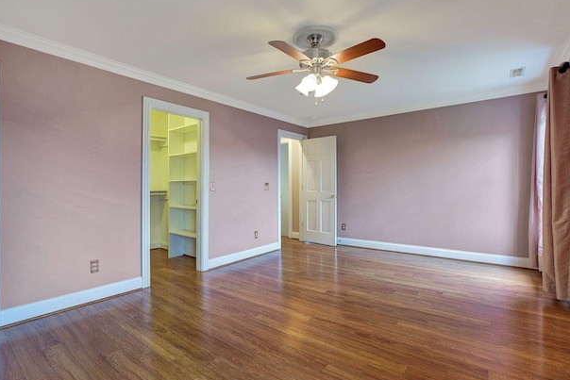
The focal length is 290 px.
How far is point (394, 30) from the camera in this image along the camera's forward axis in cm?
240

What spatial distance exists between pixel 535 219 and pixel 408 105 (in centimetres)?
237

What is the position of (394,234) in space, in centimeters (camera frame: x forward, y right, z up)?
(503, 191, -77)

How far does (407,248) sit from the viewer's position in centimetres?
491

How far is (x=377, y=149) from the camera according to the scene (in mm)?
5172

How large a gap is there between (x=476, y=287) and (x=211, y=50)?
150 inches

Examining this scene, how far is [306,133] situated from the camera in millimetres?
6028

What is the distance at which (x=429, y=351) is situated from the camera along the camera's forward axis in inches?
80.5

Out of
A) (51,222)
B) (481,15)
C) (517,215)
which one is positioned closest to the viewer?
(481,15)

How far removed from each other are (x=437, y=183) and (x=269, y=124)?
2951 mm

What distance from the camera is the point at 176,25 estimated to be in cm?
232

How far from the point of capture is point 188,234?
4.48 m

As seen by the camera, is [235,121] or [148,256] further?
[235,121]

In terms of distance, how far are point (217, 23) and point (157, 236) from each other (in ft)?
14.0

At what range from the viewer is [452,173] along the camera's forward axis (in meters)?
4.50

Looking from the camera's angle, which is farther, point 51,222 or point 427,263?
point 427,263

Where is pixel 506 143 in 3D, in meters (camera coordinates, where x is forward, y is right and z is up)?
(4.08, 3.12, 0.65)

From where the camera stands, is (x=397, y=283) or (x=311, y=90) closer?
(x=311, y=90)

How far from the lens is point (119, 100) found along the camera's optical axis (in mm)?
3101

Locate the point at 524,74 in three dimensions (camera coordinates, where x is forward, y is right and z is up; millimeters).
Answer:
(3468, 2878, 1387)

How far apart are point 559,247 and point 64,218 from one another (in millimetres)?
4671

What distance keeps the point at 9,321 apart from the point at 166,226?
2.94m

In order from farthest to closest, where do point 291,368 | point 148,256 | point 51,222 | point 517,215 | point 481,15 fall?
point 517,215, point 148,256, point 51,222, point 481,15, point 291,368
